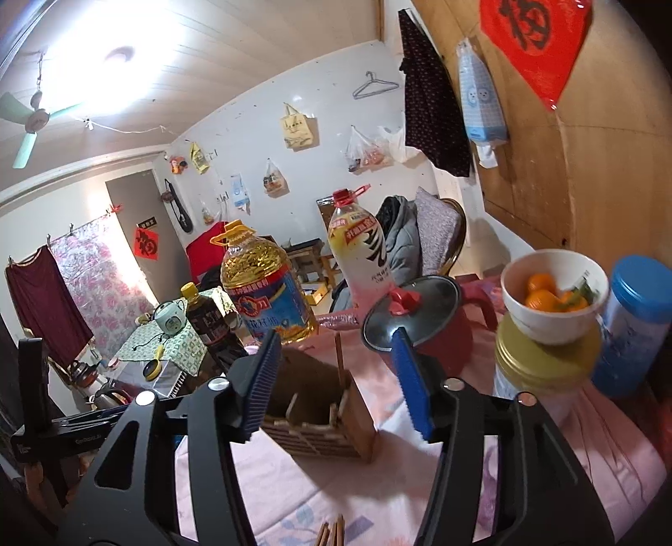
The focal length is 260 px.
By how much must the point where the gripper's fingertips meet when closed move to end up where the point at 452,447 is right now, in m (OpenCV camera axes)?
(0.030, 0.011, -0.078)

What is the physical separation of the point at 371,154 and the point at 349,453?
2259 mm

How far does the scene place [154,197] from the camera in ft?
8.16

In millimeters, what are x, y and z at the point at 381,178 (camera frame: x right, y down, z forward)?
(421, -838, 2284)

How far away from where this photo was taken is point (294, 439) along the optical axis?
0.983 feet

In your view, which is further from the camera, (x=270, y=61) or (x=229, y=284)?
(x=270, y=61)

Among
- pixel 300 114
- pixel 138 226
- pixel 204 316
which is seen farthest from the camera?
pixel 138 226

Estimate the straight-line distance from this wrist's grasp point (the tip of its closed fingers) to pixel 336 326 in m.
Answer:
0.52

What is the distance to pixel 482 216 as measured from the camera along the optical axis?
108.6 cm

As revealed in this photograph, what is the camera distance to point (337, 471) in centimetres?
29.7

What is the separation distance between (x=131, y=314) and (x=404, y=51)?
289.0 cm

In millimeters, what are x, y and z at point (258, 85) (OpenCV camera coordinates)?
(-783, -1820, 2016)

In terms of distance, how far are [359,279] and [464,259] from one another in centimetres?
146.6

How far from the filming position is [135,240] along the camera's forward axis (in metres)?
2.14

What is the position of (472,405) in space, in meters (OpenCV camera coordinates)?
(0.042, 0.043, 0.065)

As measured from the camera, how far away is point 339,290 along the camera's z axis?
3.860 feet

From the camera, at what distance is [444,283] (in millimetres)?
386

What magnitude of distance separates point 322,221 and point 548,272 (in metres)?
2.44

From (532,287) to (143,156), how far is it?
3359 millimetres

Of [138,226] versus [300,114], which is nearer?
[300,114]

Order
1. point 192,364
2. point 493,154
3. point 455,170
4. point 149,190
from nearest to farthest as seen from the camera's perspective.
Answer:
point 493,154 → point 455,170 → point 192,364 → point 149,190

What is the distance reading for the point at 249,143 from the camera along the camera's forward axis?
7.567ft

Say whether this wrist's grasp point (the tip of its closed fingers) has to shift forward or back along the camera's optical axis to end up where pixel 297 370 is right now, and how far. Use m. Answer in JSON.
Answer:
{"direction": "forward", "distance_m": 0.176}

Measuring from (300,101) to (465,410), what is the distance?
259.7cm

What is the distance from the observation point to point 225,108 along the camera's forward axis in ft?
7.07

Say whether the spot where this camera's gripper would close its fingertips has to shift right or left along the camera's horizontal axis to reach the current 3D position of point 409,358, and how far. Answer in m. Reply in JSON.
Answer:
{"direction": "right", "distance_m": 0.028}

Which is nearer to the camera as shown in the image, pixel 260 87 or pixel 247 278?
pixel 247 278
